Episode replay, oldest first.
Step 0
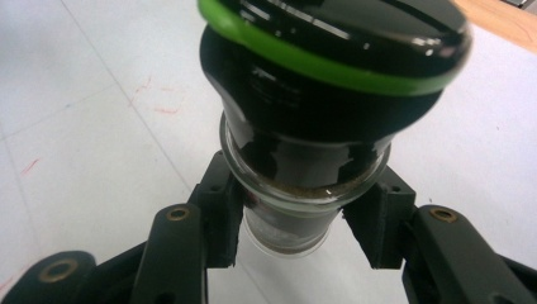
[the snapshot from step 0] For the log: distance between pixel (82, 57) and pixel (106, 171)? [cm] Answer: 13.4 cm
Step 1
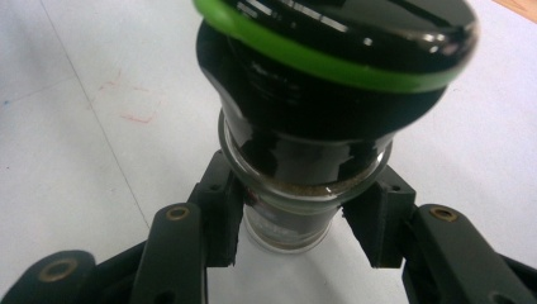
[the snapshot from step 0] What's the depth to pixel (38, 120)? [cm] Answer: 21.7 cm
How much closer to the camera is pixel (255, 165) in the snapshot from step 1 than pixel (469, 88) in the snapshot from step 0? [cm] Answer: 15.6 cm
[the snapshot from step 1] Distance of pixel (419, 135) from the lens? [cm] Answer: 15.7 cm
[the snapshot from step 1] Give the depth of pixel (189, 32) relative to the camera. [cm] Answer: 20.1 cm
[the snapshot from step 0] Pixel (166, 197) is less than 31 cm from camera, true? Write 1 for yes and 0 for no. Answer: 1
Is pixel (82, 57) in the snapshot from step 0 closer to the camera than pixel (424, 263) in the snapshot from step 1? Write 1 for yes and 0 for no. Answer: 0
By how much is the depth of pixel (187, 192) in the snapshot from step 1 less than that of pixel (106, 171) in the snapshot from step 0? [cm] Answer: 5.1 cm
